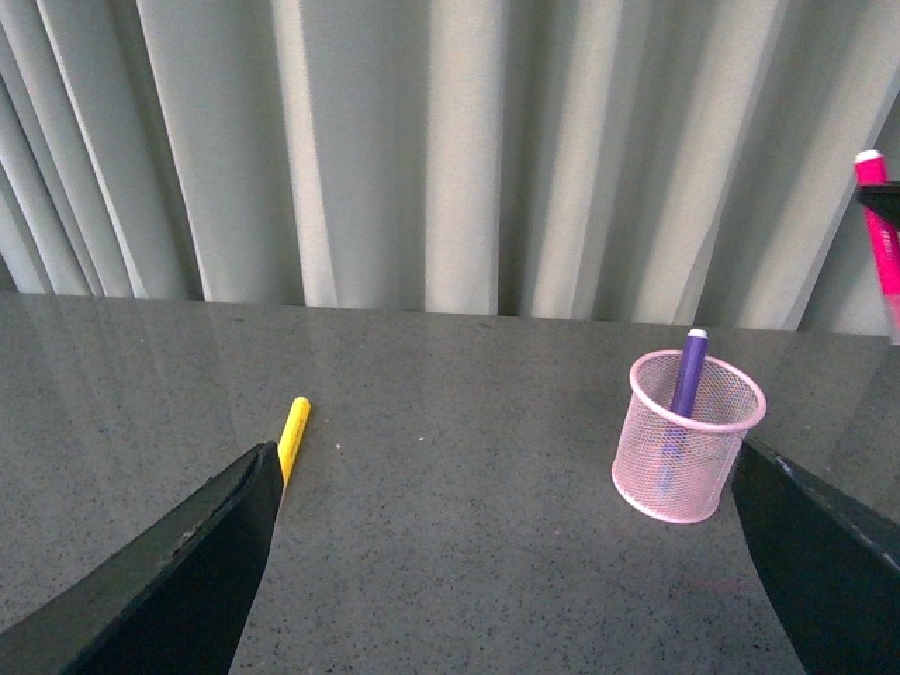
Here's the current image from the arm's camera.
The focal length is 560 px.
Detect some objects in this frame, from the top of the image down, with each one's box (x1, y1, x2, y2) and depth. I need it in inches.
1. purple marker: [671, 329, 709, 418]; 15.9 in
2. pink mesh cup: [612, 350, 766, 523]; 15.1 in
3. yellow marker: [278, 397, 311, 488]; 17.6 in

